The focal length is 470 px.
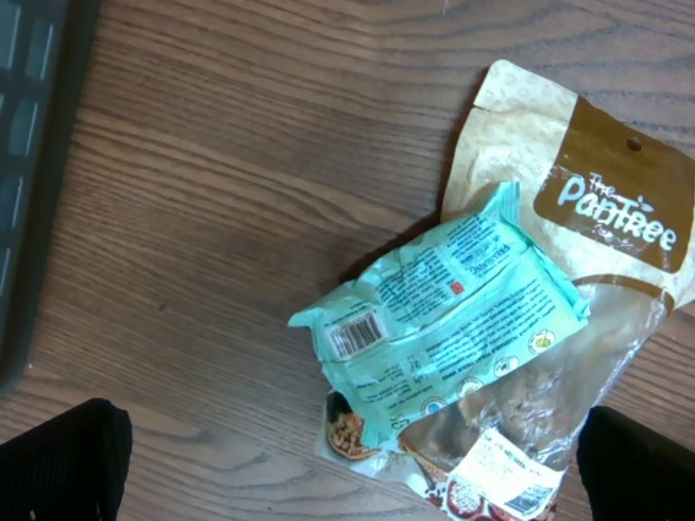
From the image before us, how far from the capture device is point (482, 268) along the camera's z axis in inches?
8.20

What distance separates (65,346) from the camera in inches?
11.45

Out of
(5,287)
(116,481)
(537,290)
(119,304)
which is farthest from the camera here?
(119,304)

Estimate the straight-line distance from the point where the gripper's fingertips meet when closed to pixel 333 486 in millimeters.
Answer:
215

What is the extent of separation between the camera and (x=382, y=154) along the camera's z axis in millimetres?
252

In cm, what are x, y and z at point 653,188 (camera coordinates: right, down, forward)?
(13.8, -3.2, 21.0)

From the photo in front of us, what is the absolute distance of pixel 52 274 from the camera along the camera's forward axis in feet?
0.93

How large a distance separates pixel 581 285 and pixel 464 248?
61mm

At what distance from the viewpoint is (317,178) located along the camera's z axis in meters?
0.26

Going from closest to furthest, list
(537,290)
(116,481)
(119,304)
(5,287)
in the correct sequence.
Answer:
1. (116,481)
2. (537,290)
3. (5,287)
4. (119,304)

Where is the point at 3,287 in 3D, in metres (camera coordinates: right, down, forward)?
(-0.177, 0.014, 0.241)

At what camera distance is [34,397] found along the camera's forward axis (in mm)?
299

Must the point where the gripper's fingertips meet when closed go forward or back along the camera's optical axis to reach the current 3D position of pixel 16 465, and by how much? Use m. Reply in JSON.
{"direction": "back", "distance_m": 0.027}

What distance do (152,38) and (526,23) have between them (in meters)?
0.20

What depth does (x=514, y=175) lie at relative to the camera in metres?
0.22

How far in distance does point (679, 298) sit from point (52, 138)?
324 millimetres

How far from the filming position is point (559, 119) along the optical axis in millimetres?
216

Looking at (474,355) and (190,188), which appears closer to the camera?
(474,355)

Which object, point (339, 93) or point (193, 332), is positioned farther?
point (193, 332)

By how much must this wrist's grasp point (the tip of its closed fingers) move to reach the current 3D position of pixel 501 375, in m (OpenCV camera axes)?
(0.070, 0.018, 0.117)

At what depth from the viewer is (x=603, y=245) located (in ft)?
0.69

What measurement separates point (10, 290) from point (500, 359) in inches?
9.97

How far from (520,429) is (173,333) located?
199 millimetres

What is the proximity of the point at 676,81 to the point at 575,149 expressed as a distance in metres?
0.07

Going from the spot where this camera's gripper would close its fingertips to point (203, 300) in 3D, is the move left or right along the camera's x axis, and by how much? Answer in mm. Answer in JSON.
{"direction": "left", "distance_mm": 84}

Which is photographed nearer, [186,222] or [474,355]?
[474,355]

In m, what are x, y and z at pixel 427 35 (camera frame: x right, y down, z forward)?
(0.041, -0.116, 0.241)
